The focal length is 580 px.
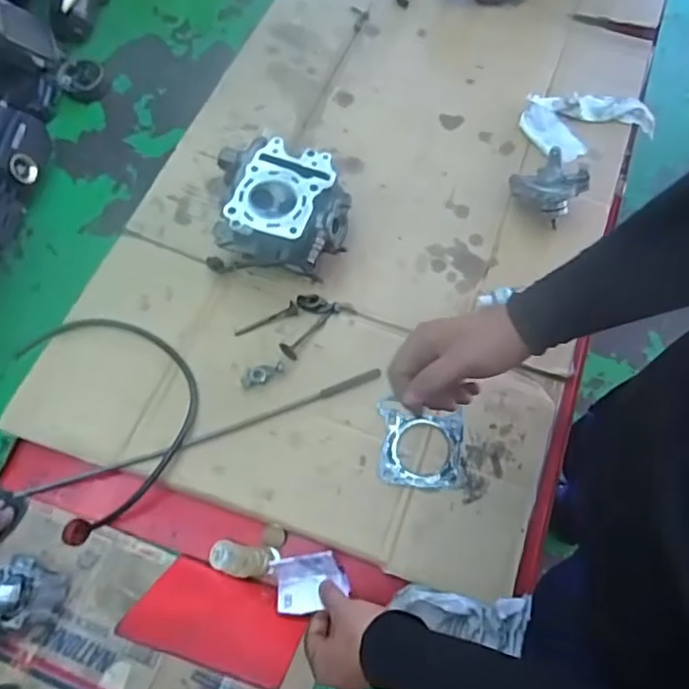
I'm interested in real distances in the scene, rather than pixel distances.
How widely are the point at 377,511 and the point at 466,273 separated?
32.5cm

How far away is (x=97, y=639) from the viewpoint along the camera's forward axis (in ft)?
4.151

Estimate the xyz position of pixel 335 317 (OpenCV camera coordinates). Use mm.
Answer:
(-8, -34, 739)

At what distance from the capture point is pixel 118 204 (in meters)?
1.630

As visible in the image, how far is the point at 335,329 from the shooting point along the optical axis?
734mm

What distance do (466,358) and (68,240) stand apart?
1.419 meters

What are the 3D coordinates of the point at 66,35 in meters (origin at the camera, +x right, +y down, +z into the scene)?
(-0.765, -0.869, 1.724)

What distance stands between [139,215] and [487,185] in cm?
47.0

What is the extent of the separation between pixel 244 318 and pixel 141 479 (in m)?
0.213

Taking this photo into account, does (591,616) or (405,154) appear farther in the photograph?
(405,154)

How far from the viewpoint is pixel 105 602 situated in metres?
1.283

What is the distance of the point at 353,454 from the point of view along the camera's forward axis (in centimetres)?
68.2

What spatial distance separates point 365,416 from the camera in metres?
0.699

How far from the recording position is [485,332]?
0.474 meters

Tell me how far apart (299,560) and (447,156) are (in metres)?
0.570

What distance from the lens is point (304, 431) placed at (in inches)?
27.28

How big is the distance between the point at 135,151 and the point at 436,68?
110.4 centimetres

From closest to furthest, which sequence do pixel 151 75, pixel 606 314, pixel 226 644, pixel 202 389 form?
pixel 606 314, pixel 226 644, pixel 202 389, pixel 151 75

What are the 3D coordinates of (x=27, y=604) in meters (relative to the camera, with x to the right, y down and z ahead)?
(-0.582, 0.482, 1.202)

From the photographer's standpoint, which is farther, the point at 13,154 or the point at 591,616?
the point at 13,154

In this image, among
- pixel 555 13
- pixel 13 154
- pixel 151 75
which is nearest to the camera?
pixel 555 13

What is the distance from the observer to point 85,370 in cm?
71.2

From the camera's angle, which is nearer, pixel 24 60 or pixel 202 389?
pixel 202 389
